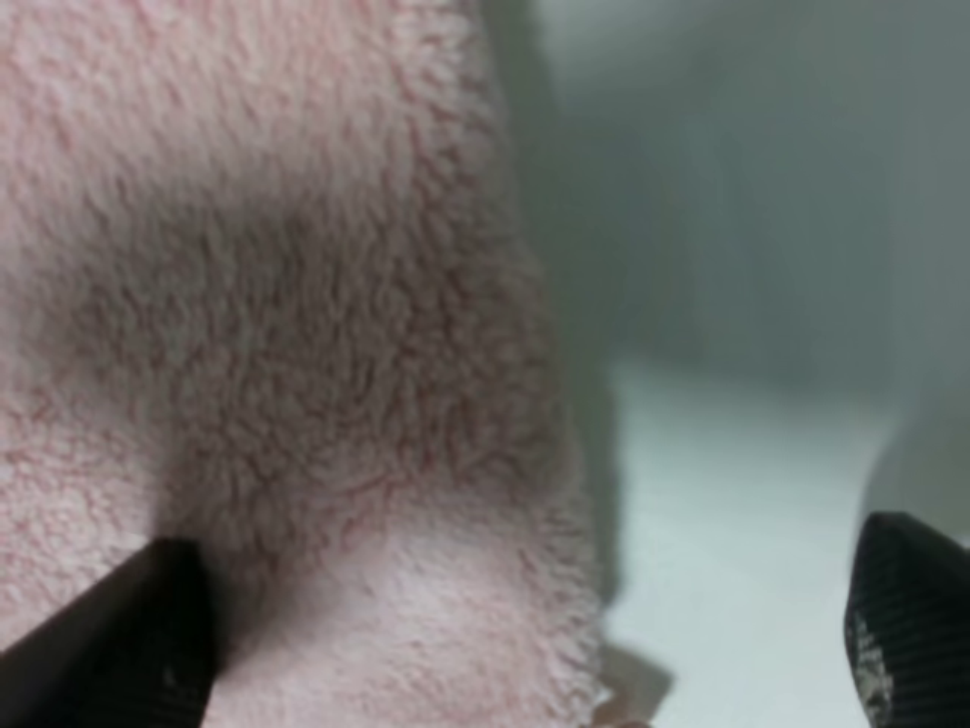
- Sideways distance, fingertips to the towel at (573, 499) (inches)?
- Estimate: 0.2in to the right.
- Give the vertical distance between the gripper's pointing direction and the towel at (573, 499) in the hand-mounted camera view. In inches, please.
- The towel at (573, 499) is 0.8in up.
